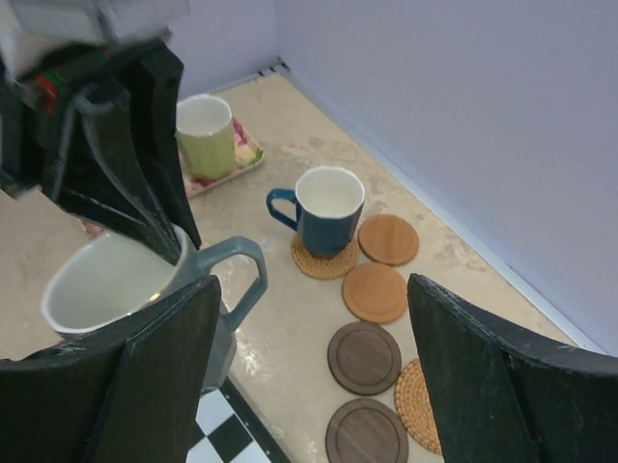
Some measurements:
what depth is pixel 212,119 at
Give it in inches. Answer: Around 22.1 in
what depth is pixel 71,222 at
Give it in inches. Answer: Around 21.8 in
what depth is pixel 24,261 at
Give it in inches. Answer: Around 20.2 in
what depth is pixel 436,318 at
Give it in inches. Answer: Around 4.4 in
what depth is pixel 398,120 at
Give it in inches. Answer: Around 24.8 in
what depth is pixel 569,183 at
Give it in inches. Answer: Around 17.4 in
